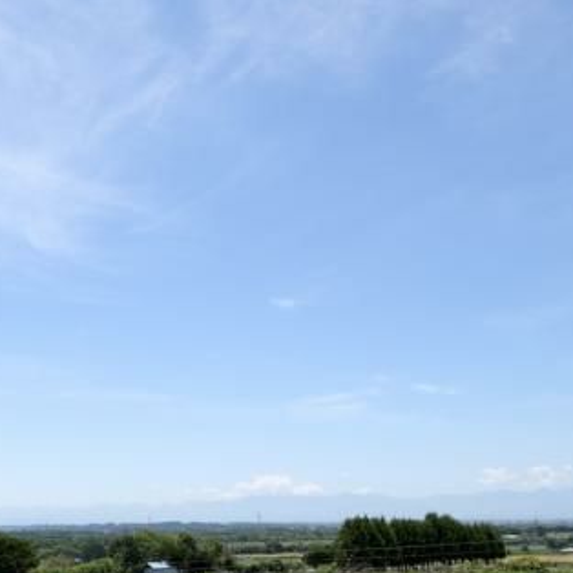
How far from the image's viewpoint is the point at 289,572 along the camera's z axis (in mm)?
47041

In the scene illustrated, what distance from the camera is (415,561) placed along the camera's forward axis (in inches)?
2297

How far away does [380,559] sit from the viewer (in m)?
61.6

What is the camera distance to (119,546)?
2823 inches

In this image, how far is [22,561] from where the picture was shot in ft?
216

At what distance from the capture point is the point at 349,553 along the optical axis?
199ft

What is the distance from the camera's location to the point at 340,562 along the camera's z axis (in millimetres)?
55470
